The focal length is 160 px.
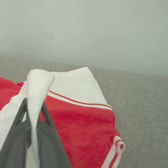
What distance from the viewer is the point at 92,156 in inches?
7.64

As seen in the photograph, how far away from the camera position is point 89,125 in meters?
0.230

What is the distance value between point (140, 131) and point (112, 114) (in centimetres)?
4.4

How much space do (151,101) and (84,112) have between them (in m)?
0.127

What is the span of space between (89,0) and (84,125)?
1.076ft

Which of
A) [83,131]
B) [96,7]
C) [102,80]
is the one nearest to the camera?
[83,131]

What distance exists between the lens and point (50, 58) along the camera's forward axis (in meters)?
0.525

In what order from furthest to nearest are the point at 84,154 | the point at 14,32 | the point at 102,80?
1. the point at 14,32
2. the point at 102,80
3. the point at 84,154

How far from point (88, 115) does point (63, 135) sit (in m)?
0.050

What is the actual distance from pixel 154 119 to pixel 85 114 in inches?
4.11

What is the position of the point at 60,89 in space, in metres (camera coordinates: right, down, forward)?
(-0.043, 0.010, 0.286)

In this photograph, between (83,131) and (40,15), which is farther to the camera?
(40,15)

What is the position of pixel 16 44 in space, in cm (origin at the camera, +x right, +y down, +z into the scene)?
(-22.9, -14.0, 51.1)

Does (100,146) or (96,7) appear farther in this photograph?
(96,7)

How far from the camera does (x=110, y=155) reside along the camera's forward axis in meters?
0.200

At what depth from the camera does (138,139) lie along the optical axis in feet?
0.755

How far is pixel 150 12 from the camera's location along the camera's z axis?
0.425 meters

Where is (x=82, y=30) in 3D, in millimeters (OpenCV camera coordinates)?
(-7, -148, 465)

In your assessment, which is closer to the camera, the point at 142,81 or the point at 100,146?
the point at 100,146

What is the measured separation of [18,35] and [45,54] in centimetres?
10.8

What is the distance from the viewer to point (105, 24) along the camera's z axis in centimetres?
45.0

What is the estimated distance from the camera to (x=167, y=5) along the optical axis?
1.355ft

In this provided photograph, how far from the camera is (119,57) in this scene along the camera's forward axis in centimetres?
49.7
